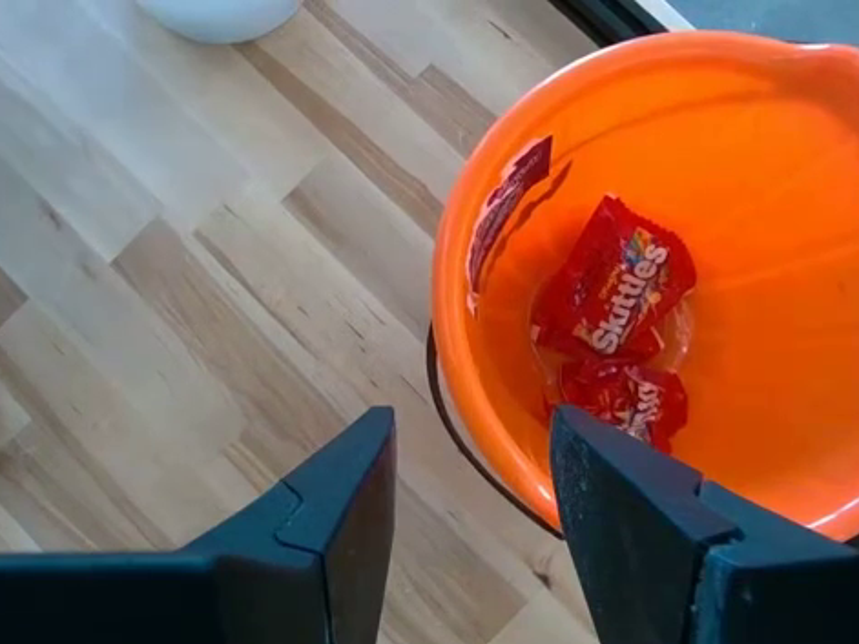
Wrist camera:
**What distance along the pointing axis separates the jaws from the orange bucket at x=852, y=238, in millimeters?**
112

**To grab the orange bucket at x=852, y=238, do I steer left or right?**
right

